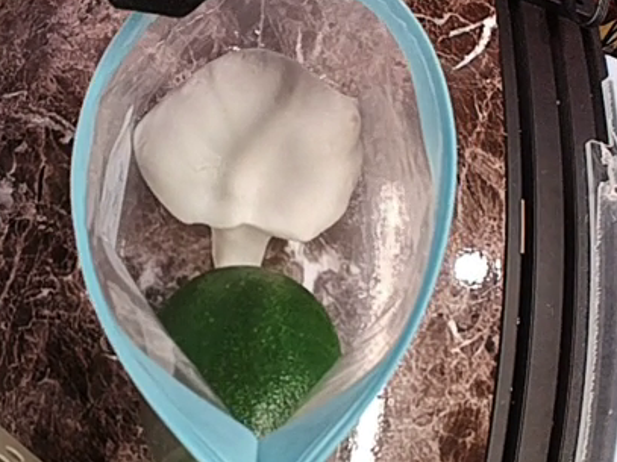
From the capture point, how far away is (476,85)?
0.896 ft

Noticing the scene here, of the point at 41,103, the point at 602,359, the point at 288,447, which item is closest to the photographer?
the point at 288,447

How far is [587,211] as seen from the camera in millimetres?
270

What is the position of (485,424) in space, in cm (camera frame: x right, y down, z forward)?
(8.8, 9.2, 23.1)

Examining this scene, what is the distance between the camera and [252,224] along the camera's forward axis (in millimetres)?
187

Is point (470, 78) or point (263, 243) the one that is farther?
point (470, 78)

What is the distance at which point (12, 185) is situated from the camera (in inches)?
8.34

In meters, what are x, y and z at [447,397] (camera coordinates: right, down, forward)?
(0.067, 0.077, 0.230)

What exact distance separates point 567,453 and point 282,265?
0.18 meters

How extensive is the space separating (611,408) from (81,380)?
0.892 ft

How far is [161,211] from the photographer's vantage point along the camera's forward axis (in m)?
0.22

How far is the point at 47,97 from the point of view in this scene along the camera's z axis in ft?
0.74

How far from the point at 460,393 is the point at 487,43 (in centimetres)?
19.6

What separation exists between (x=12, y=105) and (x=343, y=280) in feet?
0.59

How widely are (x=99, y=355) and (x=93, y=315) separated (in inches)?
0.68

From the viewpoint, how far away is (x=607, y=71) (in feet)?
0.99

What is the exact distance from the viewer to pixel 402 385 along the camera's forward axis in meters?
0.23

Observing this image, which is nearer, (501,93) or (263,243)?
(263,243)

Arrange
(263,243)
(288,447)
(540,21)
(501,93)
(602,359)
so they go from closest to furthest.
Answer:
(288,447) < (263,243) < (602,359) < (501,93) < (540,21)

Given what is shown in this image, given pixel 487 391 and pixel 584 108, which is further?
pixel 584 108

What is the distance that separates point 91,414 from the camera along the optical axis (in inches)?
7.76

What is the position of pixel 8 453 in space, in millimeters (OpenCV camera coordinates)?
(-113, 85, 162)

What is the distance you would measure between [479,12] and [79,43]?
9.03 inches
